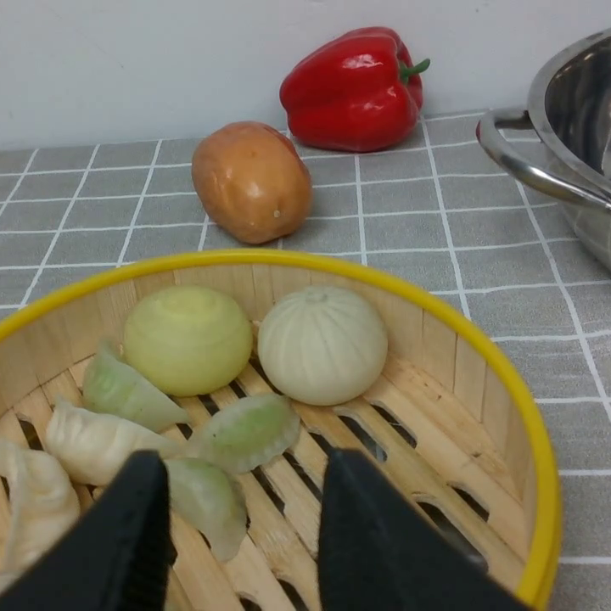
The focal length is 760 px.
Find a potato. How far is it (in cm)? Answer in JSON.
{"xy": [249, 170], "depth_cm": 40.9}
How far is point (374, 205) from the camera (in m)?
0.458
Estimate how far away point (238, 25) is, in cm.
51.6
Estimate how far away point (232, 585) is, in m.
0.246
